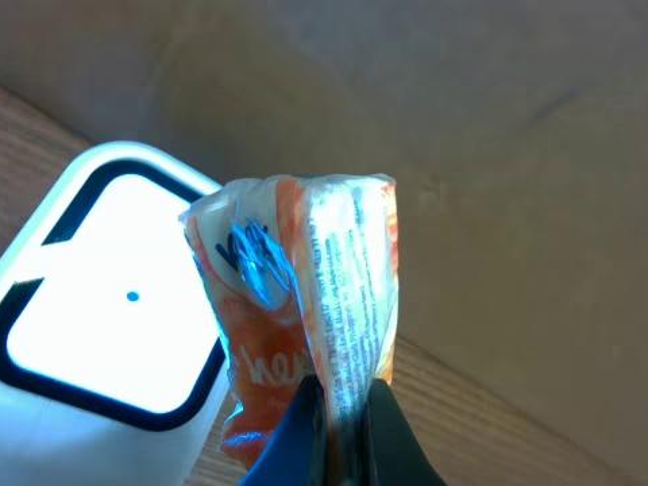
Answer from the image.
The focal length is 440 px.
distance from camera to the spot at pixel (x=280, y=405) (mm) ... 102
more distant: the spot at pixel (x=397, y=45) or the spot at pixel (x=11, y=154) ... spot at pixel (x=11, y=154)
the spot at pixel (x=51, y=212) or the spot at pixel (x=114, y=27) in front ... spot at pixel (x=51, y=212)
